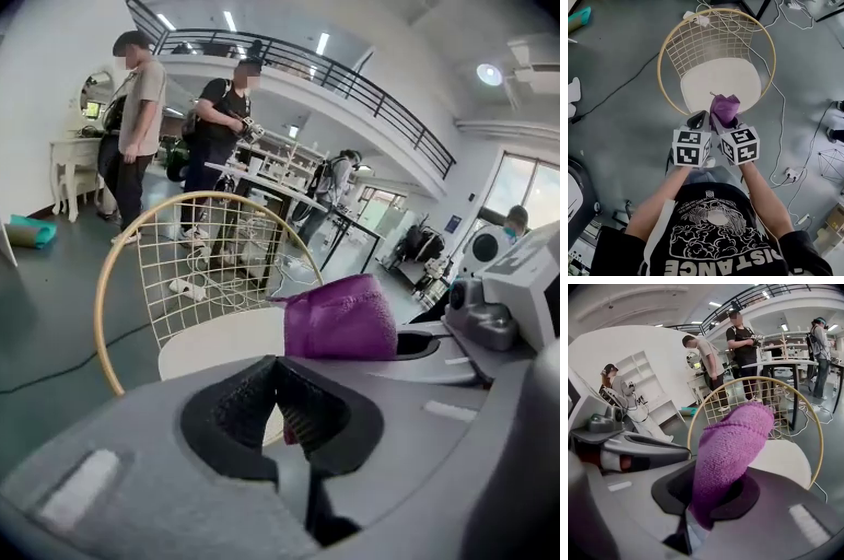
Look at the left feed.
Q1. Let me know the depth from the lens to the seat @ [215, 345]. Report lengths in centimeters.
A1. Depth: 34.9 cm.

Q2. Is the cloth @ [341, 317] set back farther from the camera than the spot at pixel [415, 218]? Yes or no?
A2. no

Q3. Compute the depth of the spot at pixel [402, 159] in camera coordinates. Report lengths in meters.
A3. Looks like 2.634 m.

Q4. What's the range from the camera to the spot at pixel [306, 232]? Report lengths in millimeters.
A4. 2127 mm.

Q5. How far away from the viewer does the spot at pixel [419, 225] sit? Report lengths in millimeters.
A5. Somewhere near 3192 mm.

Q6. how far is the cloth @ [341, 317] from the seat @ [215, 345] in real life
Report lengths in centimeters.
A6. Estimated: 32.8 cm.

